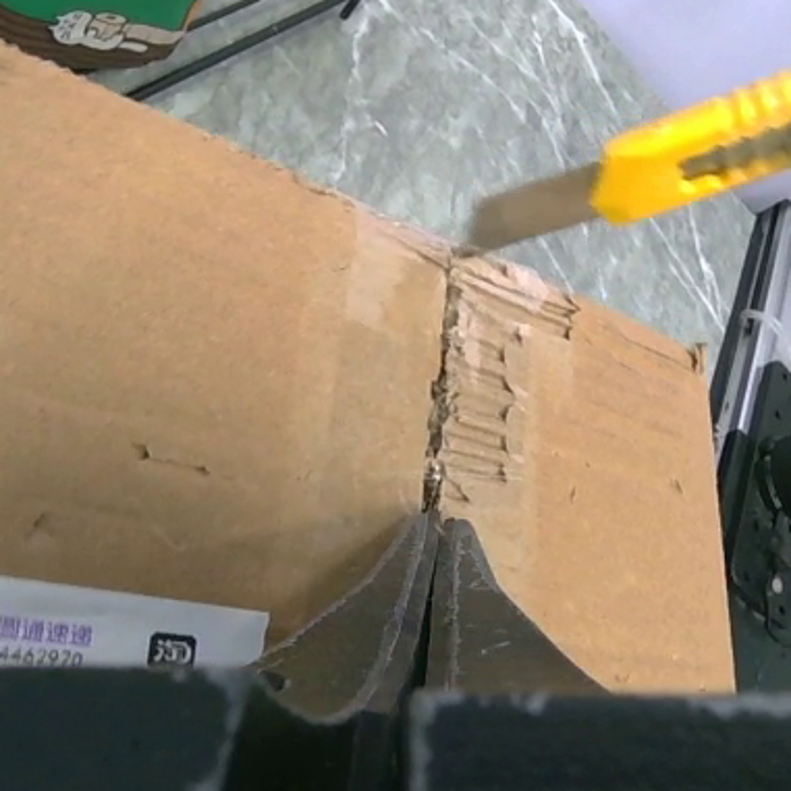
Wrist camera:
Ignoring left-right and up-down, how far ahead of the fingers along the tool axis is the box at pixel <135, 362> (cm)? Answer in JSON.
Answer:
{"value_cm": 0.6}
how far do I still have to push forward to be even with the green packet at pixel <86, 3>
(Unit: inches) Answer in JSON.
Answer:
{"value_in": 8.5}
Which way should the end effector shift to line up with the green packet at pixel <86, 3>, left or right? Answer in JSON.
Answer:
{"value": "left"}
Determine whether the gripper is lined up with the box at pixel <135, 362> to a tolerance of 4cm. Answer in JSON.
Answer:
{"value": false}
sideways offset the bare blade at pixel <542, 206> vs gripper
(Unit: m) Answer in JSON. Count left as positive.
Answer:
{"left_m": -0.019}
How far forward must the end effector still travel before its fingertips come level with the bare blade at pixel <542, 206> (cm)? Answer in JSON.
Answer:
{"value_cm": 6.0}
